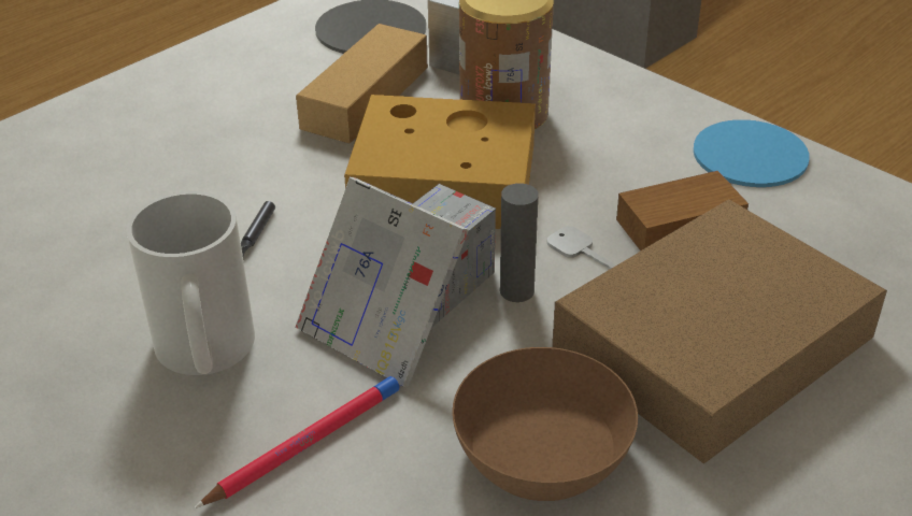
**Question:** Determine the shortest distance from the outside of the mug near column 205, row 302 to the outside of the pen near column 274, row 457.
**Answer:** 0.063 m.

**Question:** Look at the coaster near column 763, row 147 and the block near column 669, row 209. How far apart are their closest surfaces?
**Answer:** 0.024 m.

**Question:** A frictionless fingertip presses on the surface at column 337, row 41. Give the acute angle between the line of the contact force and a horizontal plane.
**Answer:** 89 deg.

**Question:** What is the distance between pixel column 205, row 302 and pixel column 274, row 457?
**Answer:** 0.106 m.

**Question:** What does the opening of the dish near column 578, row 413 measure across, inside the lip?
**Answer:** 0.105 m.

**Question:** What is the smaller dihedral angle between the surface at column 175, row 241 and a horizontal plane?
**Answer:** 90 deg.

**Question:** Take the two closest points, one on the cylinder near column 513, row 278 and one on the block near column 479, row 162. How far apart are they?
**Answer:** 0.057 m.

